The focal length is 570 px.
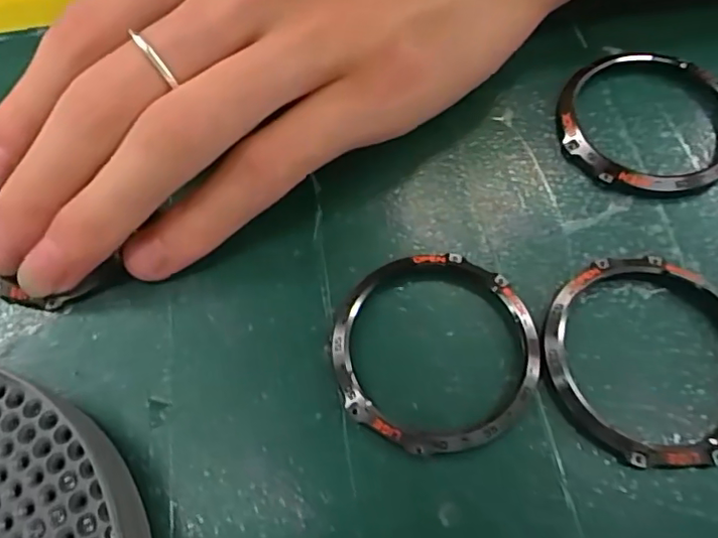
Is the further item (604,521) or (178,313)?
(178,313)

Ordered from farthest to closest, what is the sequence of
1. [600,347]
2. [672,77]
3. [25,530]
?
1. [672,77]
2. [600,347]
3. [25,530]

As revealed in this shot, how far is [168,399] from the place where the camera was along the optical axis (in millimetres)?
134

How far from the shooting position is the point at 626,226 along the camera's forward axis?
14.6 centimetres

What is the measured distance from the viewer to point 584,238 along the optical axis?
0.145 meters

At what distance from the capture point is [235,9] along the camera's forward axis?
129 millimetres

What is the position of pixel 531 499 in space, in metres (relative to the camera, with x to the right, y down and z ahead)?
(0.036, 0.048, 0.121)

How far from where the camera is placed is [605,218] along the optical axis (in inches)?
5.78

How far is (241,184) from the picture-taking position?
133mm

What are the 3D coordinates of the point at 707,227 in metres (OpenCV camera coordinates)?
(0.086, -0.010, 0.145)

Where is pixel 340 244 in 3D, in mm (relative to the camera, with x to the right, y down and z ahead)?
(-5, -6, 147)

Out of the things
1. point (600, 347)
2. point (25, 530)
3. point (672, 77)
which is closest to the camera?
point (25, 530)

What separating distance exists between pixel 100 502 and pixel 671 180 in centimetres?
15.3

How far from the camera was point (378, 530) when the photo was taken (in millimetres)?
121

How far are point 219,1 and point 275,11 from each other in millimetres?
13

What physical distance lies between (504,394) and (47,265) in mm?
111

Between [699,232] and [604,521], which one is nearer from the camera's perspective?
[604,521]

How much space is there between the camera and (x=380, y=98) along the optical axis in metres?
0.137

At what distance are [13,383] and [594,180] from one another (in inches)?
5.92

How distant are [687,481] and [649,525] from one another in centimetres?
1.3

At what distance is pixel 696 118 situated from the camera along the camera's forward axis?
158mm

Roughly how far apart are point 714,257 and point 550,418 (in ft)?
0.193

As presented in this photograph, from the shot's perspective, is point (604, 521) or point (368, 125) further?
point (368, 125)
